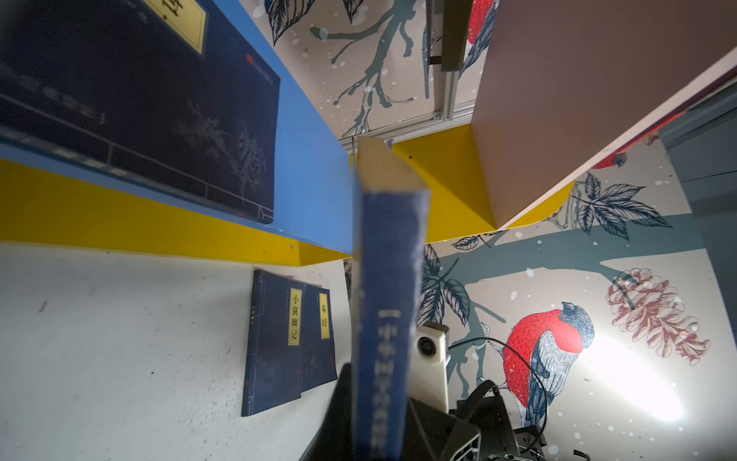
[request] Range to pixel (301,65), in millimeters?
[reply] Estimated at 597 mm.
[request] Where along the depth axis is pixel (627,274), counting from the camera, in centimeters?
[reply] 67.5 cm, roughly.
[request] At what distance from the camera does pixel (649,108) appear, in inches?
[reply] It's roughly 5.2 in from the lens.
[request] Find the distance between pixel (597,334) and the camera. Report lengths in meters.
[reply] Maybe 0.682 m.
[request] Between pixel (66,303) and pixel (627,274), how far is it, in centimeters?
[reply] approx 102.9 cm
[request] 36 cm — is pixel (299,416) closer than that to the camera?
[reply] No.
